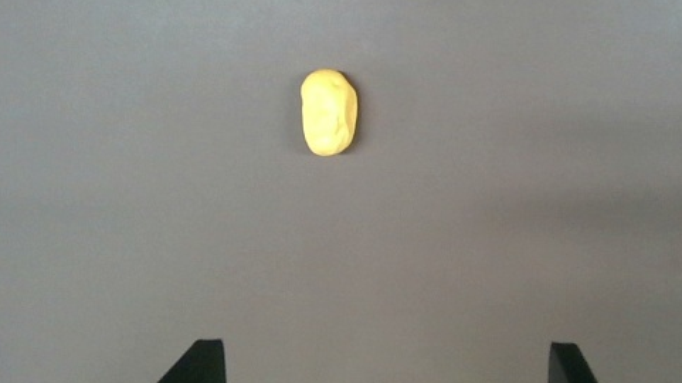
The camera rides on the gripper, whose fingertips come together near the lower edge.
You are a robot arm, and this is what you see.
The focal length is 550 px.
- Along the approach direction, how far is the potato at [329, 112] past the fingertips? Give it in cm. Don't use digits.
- Forty-two centimetres.
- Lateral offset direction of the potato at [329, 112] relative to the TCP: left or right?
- Left.
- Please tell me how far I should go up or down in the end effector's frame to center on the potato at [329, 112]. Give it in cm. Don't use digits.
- Nine centimetres up.
